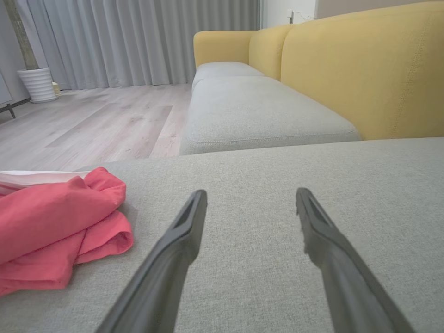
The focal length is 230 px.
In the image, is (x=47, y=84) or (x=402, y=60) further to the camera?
(x=47, y=84)

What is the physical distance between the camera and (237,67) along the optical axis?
2.087 meters

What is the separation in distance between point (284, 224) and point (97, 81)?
4.096m

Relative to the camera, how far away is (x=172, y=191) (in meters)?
0.347

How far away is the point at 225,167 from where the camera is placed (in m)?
0.403

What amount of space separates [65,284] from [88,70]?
4081 mm

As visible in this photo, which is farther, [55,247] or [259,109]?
[259,109]

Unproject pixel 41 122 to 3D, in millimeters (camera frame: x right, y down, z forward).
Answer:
(-1579, -381, 2137)

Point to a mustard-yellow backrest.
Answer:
(388, 69)

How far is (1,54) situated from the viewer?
2598 millimetres

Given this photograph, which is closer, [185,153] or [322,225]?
[322,225]

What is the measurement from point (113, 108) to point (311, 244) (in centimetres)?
268.8

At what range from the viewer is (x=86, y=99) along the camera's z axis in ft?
9.712

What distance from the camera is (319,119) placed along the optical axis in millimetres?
689

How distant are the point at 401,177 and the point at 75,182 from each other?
1.457 feet

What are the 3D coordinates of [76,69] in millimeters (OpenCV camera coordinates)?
(-2104, -1409, 3537)

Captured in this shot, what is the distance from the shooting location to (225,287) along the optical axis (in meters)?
0.204

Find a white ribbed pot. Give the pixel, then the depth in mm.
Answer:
(38,84), 2839 mm

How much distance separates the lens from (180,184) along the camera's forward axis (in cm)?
36.5
